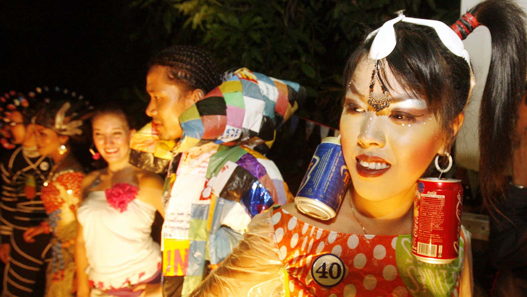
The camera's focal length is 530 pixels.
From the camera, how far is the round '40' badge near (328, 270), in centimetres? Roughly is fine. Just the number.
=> 76
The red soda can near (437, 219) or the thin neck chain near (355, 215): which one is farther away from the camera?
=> thin neck chain
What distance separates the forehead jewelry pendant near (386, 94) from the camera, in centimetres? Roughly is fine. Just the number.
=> 71
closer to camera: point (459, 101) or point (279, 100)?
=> point (459, 101)
